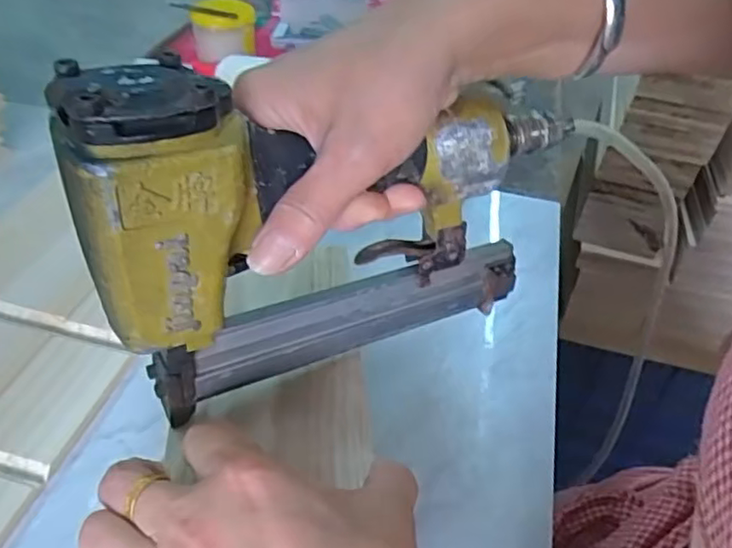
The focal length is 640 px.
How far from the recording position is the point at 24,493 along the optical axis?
343 millimetres

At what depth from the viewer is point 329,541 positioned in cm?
22.2

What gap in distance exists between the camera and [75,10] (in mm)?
883

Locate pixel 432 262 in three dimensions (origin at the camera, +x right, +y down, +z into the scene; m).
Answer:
(0.036, -0.006, 0.343)

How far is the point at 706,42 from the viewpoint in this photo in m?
0.28

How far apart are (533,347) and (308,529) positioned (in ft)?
0.90

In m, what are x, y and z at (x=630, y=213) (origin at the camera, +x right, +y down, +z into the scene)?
(0.314, -0.073, 0.756)

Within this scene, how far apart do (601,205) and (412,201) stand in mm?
546

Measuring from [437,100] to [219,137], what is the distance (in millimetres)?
87

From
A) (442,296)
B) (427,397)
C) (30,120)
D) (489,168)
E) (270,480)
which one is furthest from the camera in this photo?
(30,120)

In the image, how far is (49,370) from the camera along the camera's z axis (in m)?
0.40

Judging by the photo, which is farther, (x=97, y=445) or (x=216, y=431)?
(x=97, y=445)

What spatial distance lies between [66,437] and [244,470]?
187 millimetres

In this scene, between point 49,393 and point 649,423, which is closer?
point 49,393

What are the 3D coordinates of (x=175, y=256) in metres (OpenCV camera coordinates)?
(-0.069, -0.006, 0.230)

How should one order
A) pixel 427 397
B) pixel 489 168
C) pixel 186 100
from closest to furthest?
pixel 186 100 → pixel 489 168 → pixel 427 397

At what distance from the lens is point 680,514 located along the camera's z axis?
0.36 meters

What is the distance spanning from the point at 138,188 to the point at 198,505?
118 millimetres

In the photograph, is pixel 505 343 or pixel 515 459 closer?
pixel 515 459

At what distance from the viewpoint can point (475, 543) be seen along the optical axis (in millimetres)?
345

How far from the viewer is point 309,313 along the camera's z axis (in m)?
0.32

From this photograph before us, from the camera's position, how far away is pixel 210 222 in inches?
9.12

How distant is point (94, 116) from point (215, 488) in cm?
13.8
